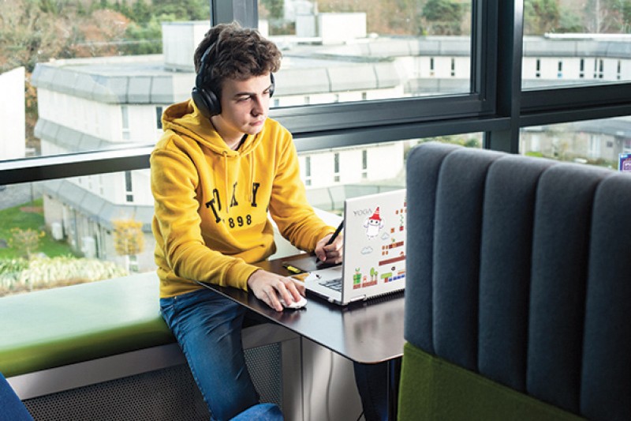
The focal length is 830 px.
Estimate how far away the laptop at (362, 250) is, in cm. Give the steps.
Edge pixels: (355, 197), (355, 301)
Physical size ~ 23.7 cm
Apparent size = 301 - 197 = 104 px
Depth = focal length * physical size / apparent size = 830 * 23.7 / 104 = 189.1 cm
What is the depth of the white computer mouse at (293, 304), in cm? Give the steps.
Edge pixels: (282, 304), (307, 301)
Physical size ~ 5.8 cm
Apparent size = sqrt((307 - 282)**2 + (304 - 301)**2) = 25 px
Depth = focal length * physical size / apparent size = 830 * 5.8 / 25 = 192.6 cm
